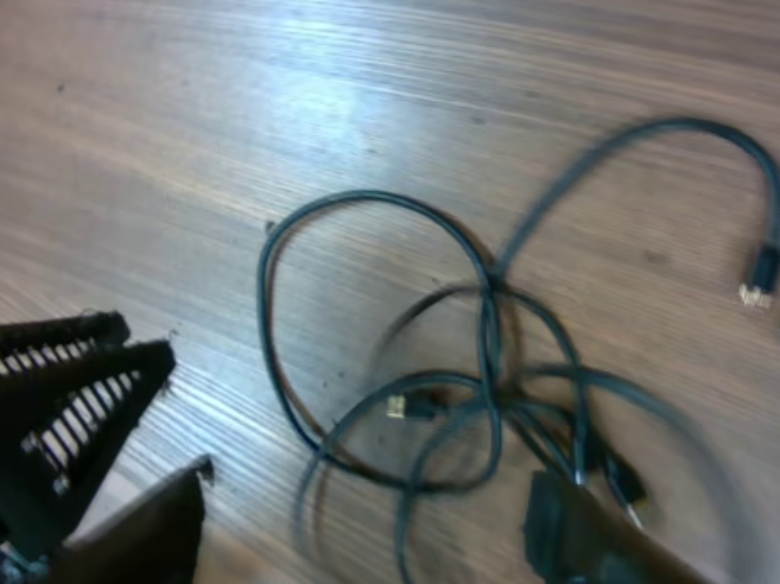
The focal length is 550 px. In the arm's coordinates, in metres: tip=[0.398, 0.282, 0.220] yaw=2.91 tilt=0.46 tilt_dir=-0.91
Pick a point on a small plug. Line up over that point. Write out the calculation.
Small plug: pixel (758, 287)
Going straight down, the gripper lands at: (523, 304)
Offset right in the picture ≈ 0.108 m
Offset up in the picture ≈ 0.016 m
Picture right, in the arm's axes = (cos(yaw), sin(yaw)) = (cos(2.91), sin(2.91)) = (-0.973, 0.230)
Picture up, in the arm's axes = (-sin(yaw), cos(yaw)) = (-0.230, -0.973)
Move = offset right * picture right + offset up * picture up = 0.108 * (-0.973, 0.230) + 0.016 * (-0.230, -0.973) = (-0.109, 0.009) m
Target = tip + move = (0.398, 0.282) + (-0.109, 0.009) = (0.289, 0.291) m
Distance to move = sqrt((-0.109)^2 + 0.009^2) = 0.109 m
Lined up to begin with (within 0.02 m)? 0.109 >= 0.02, so no
